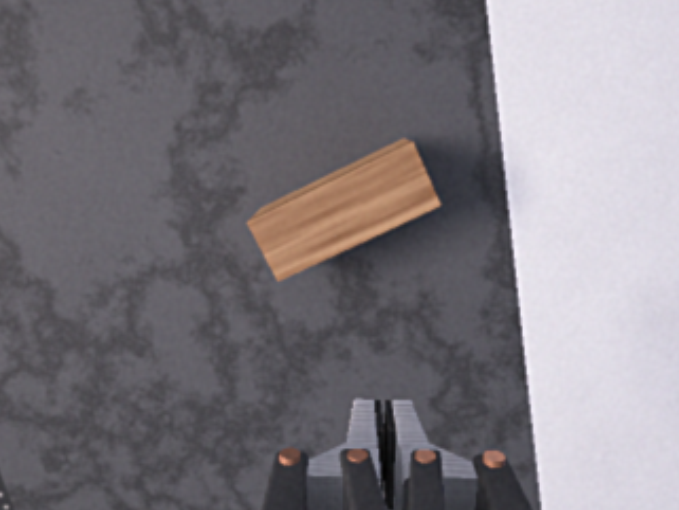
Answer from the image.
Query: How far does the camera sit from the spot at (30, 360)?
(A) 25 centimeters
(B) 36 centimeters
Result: B
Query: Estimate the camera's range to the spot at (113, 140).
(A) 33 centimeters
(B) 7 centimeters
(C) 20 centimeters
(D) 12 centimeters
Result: A
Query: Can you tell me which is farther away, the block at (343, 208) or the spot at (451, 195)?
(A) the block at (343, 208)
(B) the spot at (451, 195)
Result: B
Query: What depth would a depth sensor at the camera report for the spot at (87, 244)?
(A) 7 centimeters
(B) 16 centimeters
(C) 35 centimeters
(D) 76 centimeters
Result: C
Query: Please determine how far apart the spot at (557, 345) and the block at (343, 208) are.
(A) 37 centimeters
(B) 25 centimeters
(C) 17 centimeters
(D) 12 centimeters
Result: C
